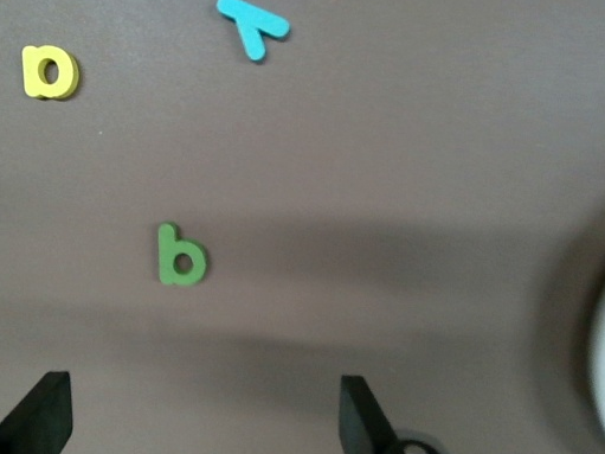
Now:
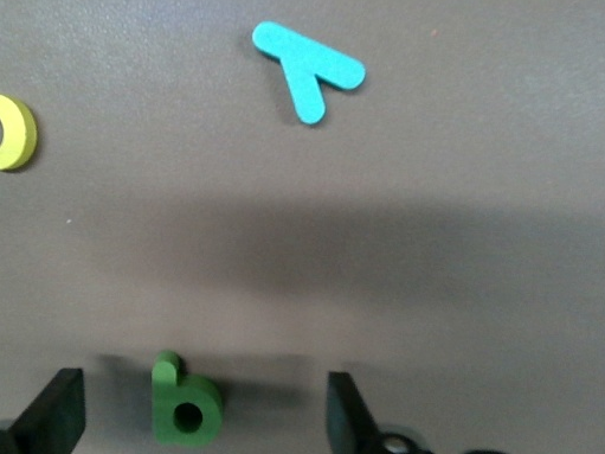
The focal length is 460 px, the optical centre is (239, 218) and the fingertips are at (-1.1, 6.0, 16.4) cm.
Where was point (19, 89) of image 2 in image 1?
[67, 44]
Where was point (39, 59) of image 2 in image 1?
[80, 24]
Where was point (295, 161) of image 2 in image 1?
[248, 88]
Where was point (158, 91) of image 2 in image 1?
[157, 43]
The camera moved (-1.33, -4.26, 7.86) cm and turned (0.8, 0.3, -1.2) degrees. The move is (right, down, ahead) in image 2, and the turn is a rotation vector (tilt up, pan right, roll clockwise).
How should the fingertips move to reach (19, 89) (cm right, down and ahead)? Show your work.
Match in image 1: (67, 44)
Lens distortion: small
With the camera's turn undone = (67, 44) rotated by (-0.8, -0.3, 1.2) degrees = (69, 47)
Shift in x = 69 - 19 = 50 px
Pixels from centre = 69 - 239 = -170 px
Depth = (focal length * move right - pixels from centre * move ahead) / shift = (460 * (-1.33) - (-170) * 7.86) / 50 = (-611.8 - (-1336.2)) / 50 = 724.4 / 50 = 14.5 cm
Right of the camera = (x - centre x) * depth / focal length = (19 - 239) * 14.5 / 460 = -6.9 cm
Down from the camera = (y - centre y) * depth / focal length = (89 - 218) * 14.5 / 460 = -4.1 cm
From the fingertips = (right, down, depth) - fingertips = (-6.9, -4.1, 14.5) - (-1.1, 6.0, 16.4) = (-5.8, -10.1, -1.9) cm
Between the fingers? no
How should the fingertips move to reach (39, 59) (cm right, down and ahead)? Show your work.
Match in image 1: (80, 24)
Lens distortion: small
With the camera's turn undone = (80, 24) rotated by (-0.8, -0.3, 1.2) degrees = (82, 28)
Shift in x = 82 - 39 = 43 px
Pixels from centre = 82 - 239 = -157 px
Depth = (focal length * move right - pixels from centre * move ahead) / shift = (460 * (-1.33) - (-157) * 7.86) / 43 = (-611.8 - (-1234.02)) / 43 = 622.22 / 43 = 14.5 cm
Right of the camera = (x - centre x) * depth / focal length = (39 - 239) * 14.5 / 460 = -6.3 cm
Down from the camera = (y - centre y) * depth / focal length = (59 - 218) * 14.5 / 460 = -5.0 cm
From the fingertips = (right, down, depth) - fingertips = (-6.3, -5.0, 14.5) - (-1.1, 6.0, 16.4) = (-5.2, -11.0, -1.9) cm
Between the fingers? no
